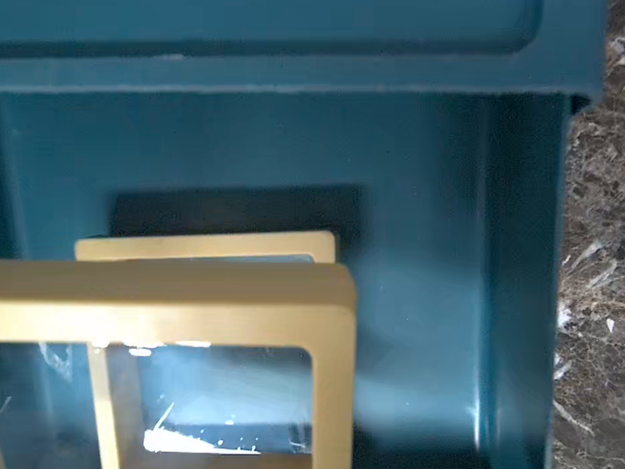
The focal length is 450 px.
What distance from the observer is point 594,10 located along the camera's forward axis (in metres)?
0.085

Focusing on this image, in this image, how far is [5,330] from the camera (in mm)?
72

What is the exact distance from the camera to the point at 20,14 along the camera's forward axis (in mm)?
101

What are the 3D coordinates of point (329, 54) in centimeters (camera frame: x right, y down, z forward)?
(0.4, -3.2, 9.2)

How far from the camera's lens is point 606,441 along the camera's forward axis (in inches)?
11.28

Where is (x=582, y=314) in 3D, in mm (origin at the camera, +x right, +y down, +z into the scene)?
(181, 51, 292)

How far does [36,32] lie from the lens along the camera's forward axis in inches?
3.94

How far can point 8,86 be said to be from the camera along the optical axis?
101mm

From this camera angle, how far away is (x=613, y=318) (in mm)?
290

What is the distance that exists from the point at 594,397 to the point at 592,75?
0.280 meters

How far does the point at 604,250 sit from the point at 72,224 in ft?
1.011

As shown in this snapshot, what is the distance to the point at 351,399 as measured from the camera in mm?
71

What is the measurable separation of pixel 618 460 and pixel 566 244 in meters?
0.142

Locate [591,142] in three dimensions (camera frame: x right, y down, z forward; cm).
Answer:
(18.3, -5.4, 29.6)

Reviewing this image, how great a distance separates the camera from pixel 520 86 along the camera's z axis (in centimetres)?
8.7
